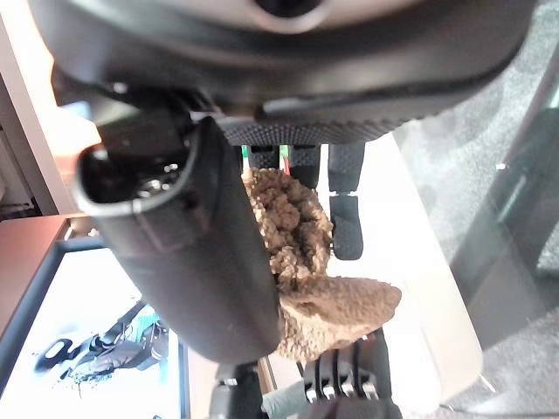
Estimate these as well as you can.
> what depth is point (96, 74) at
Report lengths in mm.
46 millimeters
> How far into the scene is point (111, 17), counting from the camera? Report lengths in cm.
3.8 centimeters
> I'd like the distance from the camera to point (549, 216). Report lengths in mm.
194 millimeters
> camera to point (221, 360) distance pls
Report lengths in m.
0.084 meters
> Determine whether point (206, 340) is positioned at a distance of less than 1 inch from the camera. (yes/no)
no
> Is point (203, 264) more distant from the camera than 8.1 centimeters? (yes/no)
no
